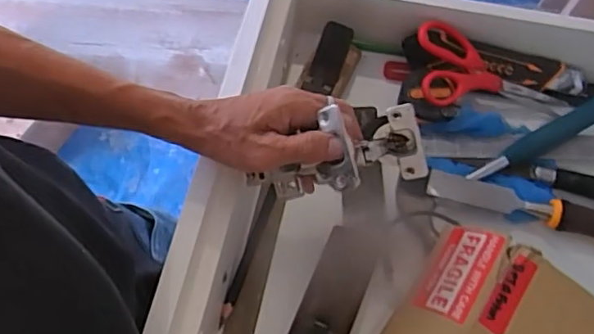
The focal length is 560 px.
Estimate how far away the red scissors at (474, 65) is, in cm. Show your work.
Edge pixels: (433, 19), (559, 105)
Real size across the view ≈ 16.4 cm
Size in pixels = √((559 − 433)² + (105 − 19)²) = 153 px
Depth = focal length × real size ÷ size in pixels = 560 × 16.4 ÷ 153 = 60.0 cm
